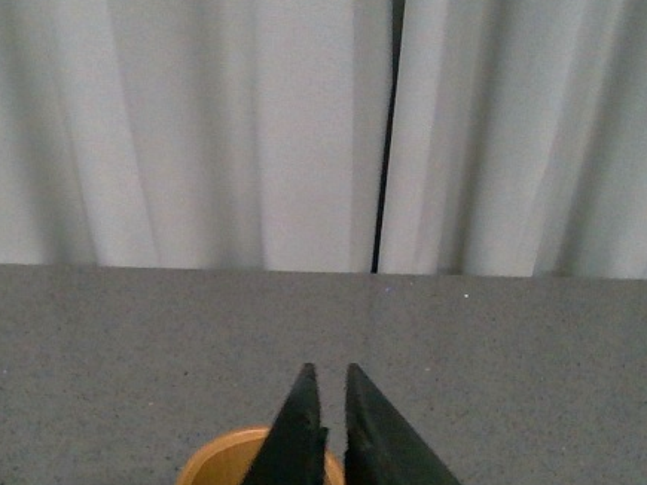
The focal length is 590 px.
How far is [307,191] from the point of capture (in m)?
0.62

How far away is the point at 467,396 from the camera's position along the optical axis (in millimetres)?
502

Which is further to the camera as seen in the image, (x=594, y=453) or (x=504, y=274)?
(x=504, y=274)

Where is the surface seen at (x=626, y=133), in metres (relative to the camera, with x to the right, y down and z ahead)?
(0.300, -0.109, 0.616)

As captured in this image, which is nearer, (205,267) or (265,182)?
(265,182)

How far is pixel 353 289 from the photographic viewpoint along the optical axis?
63.4 centimetres

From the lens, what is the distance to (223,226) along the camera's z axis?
0.67 meters

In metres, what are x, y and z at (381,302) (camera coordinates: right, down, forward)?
(0.058, 0.062, 0.615)

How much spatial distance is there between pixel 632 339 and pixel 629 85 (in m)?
0.24

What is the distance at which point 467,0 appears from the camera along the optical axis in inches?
20.85

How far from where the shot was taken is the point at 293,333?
0.56 m

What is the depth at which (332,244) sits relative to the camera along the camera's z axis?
648 millimetres

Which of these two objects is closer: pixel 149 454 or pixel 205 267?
pixel 149 454

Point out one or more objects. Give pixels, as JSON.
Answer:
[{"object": "holder", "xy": [223, 484]}]

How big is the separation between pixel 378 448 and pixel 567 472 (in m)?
0.42

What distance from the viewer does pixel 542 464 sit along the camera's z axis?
444 mm

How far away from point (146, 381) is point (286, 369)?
122 millimetres

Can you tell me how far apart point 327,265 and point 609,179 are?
1.007 ft
